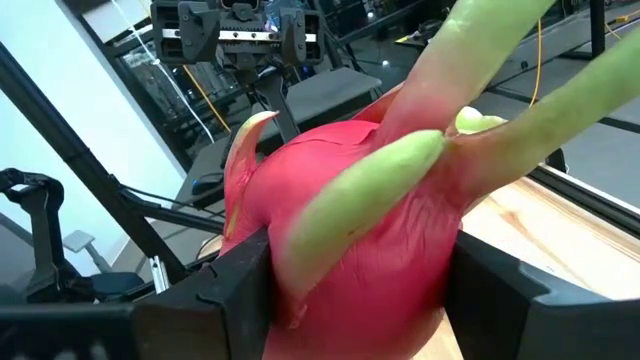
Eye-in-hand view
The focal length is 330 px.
If I'm looking through this camera, how far away is the point at (42,54)?

Roughly 8.6 ft from the viewpoint.

please estimate depth for the dragon fruit at (361,240)

I'd estimate 0.3 ft.

Between the dragon fruit at (361,240) and the point at (143,40), how far is it?

Straight line: 12.8 ft.

Find the distance between the point at (386,245) and the camera.

Approximately 0.3 ft.

What's the range from the camera to the point at (73,219)?

The point at (73,219) sits about 7.7 ft away.

